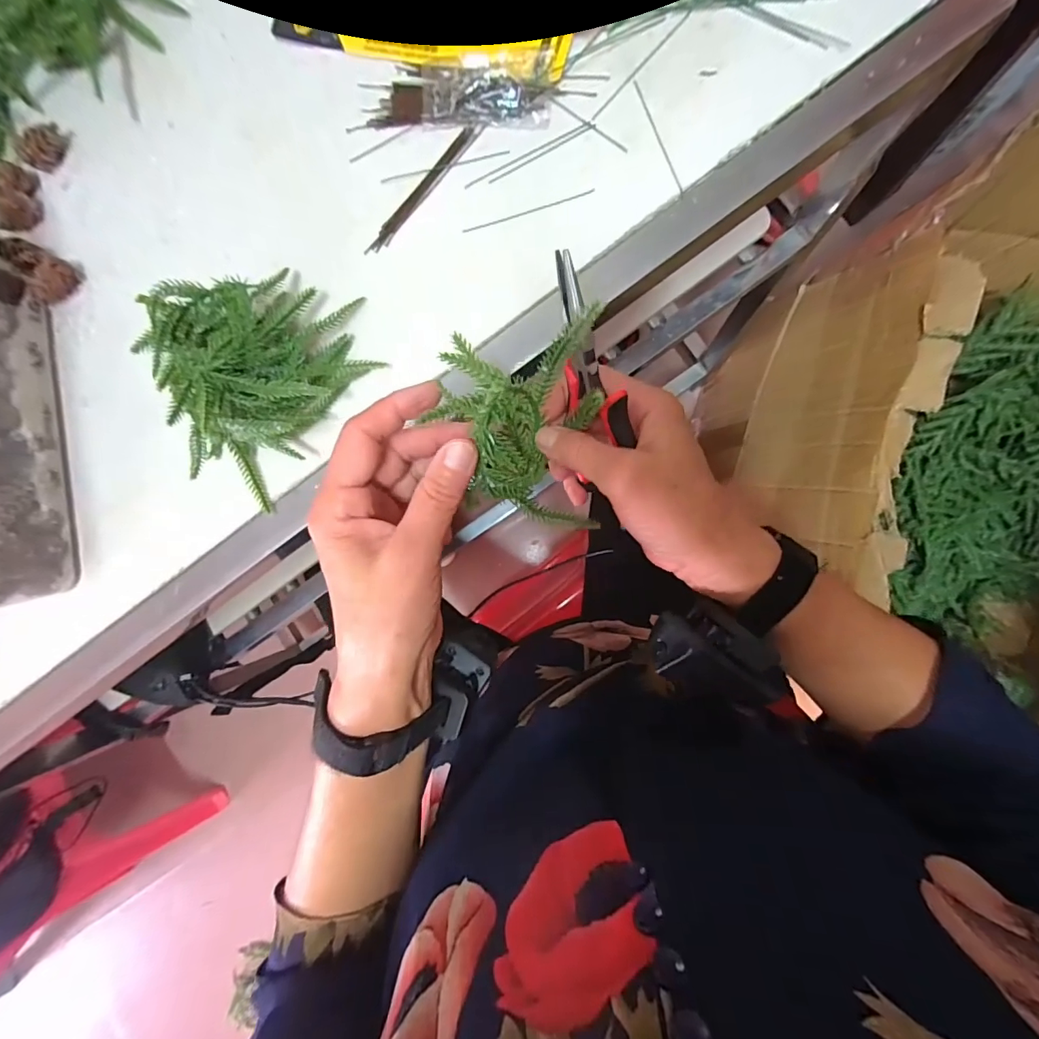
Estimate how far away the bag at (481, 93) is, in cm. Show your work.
Endpoints: (423, 94), (551, 98)
Actual size ≈ 8.8 cm
Size in pixels = √((551 − 423)² + (98 − 94)²) = 128 px
Focal length ≈ 470 px
Distance = focal length × actual size ÷ size in pixels = 470 × 8.8 ÷ 128 = 32.3 cm
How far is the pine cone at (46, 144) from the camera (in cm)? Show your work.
Endpoints: (14, 144), (71, 144)
Actual size ≈ 4.4 cm
Size in pixels = 71 − 14 = 57 px
Distance = focal length × actual size ÷ size in pixels = 470 × 4.4 ÷ 57 = 36.3 cm
